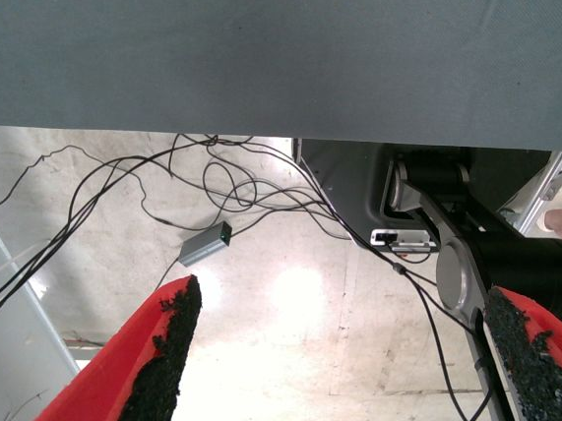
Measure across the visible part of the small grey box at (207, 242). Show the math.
Actual size ~ 22.7 cm
Endpoints: (179, 257), (231, 230)
Apparent size = sqrt((231 - 179)**2 + (257 - 230)**2) = 59 px
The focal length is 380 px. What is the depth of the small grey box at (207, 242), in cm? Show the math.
Depth = focal length * actual size / apparent size = 380 * 22.7 / 59 = 146.2 cm
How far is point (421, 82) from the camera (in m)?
0.212
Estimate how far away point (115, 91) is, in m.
0.208
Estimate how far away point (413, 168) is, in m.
0.881
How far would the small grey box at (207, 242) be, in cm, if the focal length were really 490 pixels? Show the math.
Depth = focal length * actual size / apparent size = 490 * 22.7 / 59 = 188.5 cm
